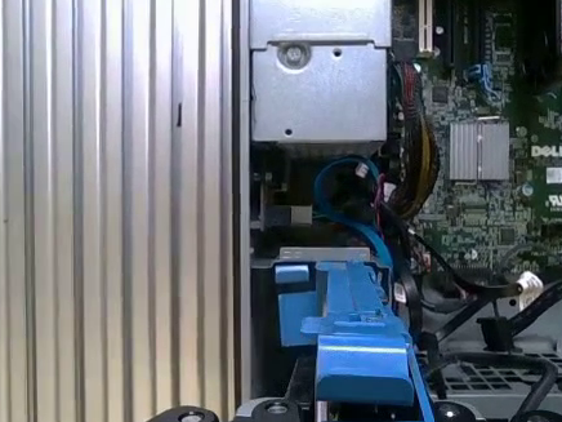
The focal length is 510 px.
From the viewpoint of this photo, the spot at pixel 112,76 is 41 centimetres away.
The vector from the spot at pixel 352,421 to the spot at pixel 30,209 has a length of 38 centimetres.
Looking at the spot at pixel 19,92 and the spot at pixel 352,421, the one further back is the spot at pixel 19,92.
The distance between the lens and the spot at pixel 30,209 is 42 centimetres.
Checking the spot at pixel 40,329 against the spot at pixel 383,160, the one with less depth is the spot at pixel 383,160.
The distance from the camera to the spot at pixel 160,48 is 41 centimetres.
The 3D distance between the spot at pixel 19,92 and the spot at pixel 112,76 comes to 8 centimetres.
